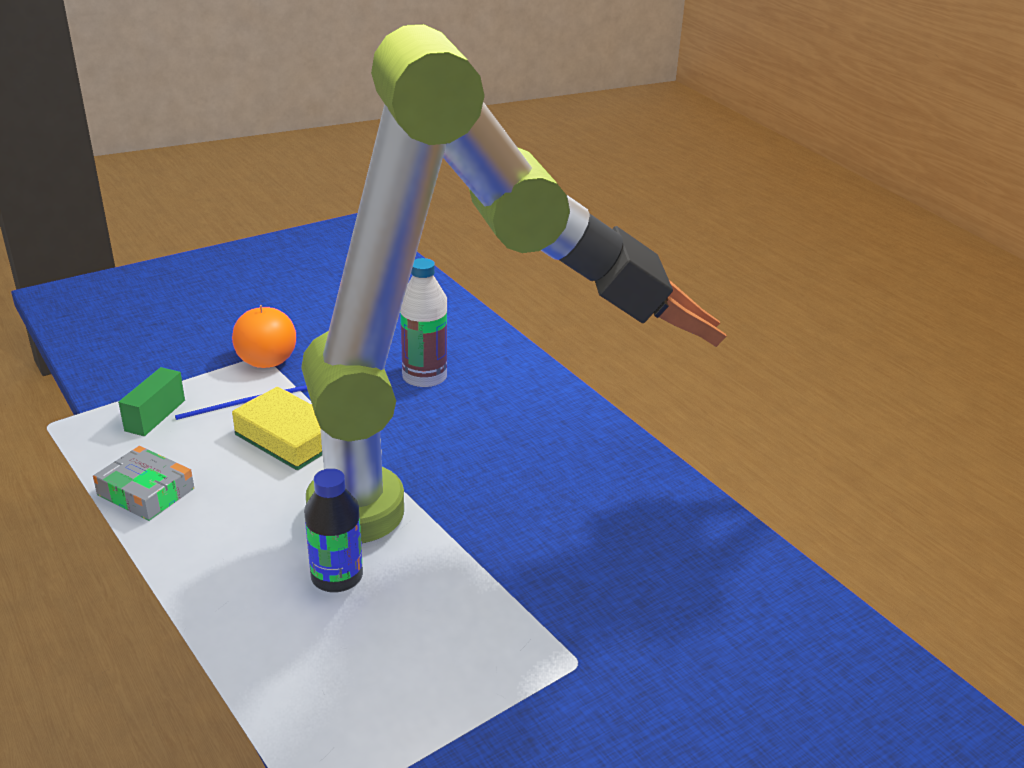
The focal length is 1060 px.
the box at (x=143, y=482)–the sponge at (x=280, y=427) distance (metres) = 0.17
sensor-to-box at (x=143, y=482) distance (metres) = 1.17
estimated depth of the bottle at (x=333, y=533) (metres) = 1.04
